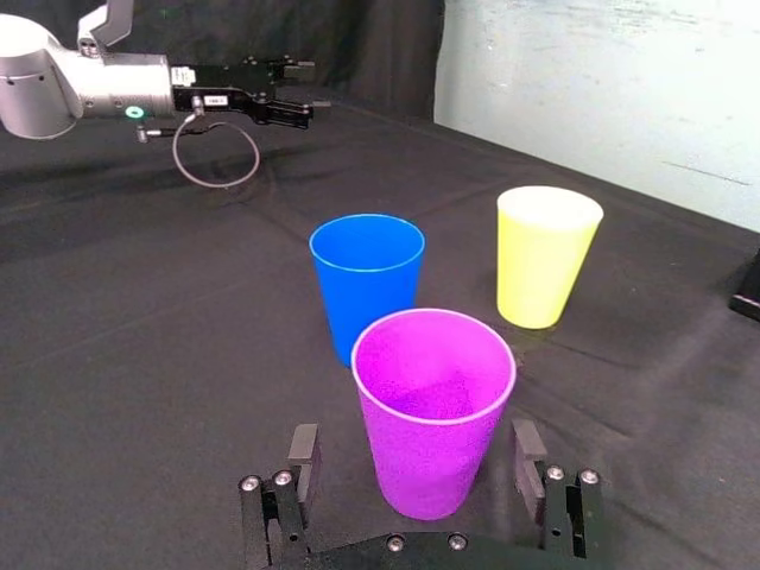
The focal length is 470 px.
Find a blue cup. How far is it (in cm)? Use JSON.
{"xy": [366, 284], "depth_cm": 23.9}
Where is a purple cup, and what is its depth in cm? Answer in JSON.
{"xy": [434, 410], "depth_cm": 23.9}
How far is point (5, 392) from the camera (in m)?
0.275
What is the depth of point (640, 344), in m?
0.309
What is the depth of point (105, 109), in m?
0.421
